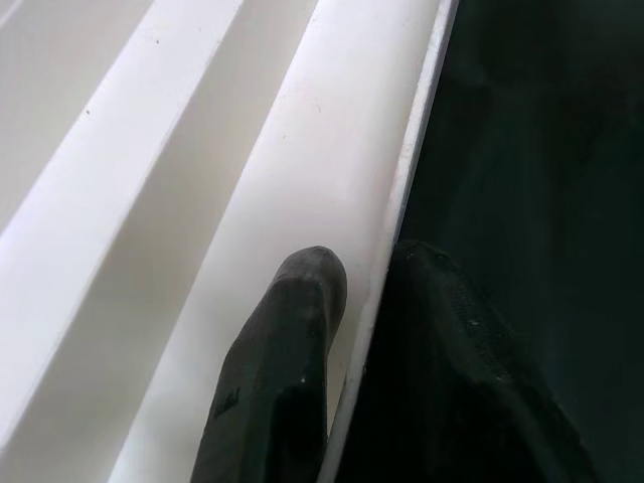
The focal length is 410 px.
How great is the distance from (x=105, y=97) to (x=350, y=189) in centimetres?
12.2

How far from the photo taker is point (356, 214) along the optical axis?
0.443 ft

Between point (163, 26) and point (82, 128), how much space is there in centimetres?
5.7

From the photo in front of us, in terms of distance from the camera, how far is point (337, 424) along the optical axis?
6.9 cm

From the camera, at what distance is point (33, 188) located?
16.9cm

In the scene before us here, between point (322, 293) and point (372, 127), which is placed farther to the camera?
point (372, 127)

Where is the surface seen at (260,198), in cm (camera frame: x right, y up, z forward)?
(-2.4, 1.5, 14.8)

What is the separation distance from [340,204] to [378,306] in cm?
6.7

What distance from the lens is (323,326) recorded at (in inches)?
2.63

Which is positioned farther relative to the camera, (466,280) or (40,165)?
(40,165)

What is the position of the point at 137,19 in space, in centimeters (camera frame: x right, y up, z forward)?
(-8.7, 10.3, 18.7)

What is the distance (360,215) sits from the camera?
5.27 inches

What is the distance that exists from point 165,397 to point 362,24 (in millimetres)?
156

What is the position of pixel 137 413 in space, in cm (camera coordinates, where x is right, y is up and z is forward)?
(-5.6, -5.1, 12.1)

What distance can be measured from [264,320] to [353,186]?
0.274 ft

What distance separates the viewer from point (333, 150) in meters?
0.15

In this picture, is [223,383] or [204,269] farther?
[204,269]

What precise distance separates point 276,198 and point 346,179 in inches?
1.03

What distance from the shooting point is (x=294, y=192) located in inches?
5.78

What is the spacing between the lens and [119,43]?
18.5cm

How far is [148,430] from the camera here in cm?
11.8
